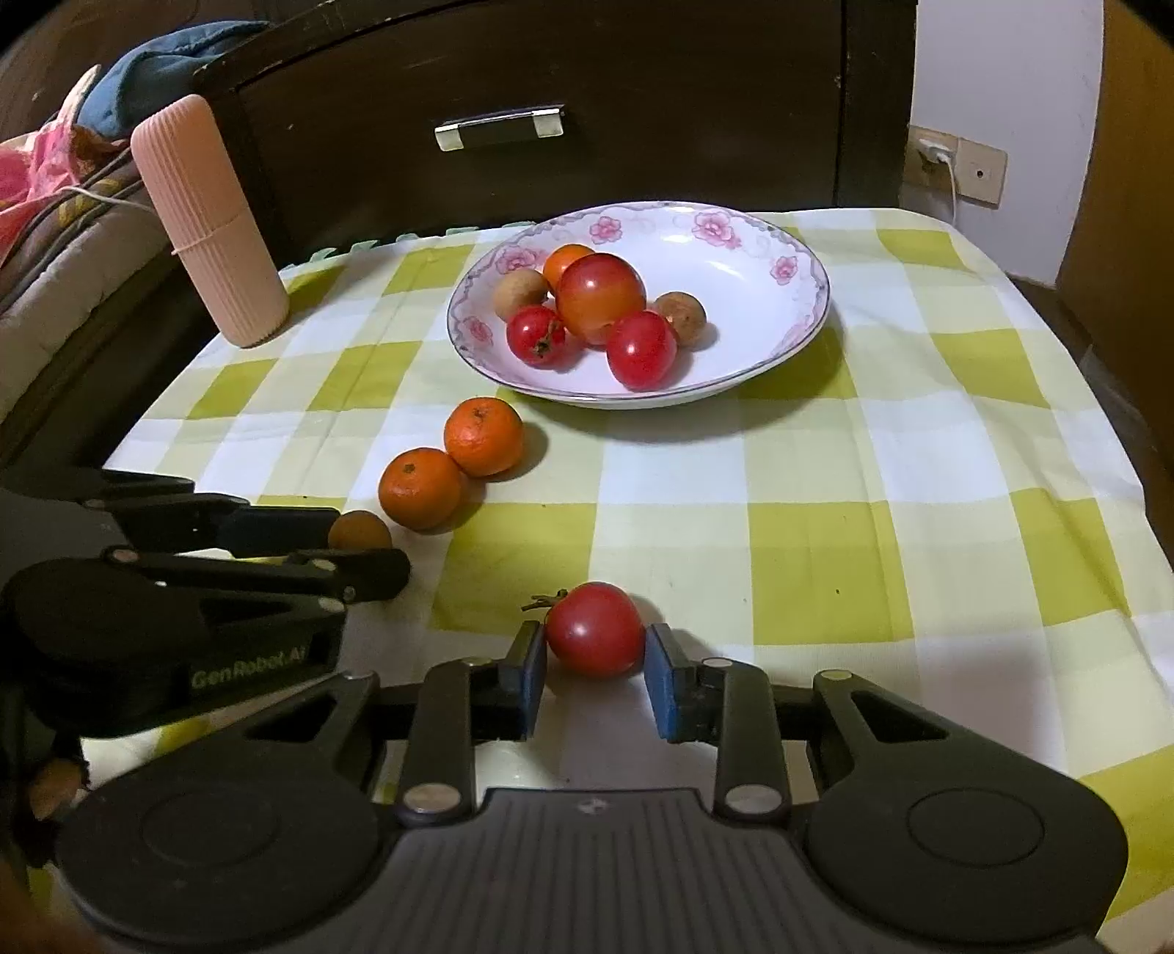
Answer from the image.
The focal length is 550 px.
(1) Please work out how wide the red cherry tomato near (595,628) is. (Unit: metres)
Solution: 0.025 m
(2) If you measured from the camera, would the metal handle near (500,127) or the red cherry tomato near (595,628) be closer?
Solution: the red cherry tomato
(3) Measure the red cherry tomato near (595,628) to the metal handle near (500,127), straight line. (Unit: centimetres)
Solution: 33.1 cm
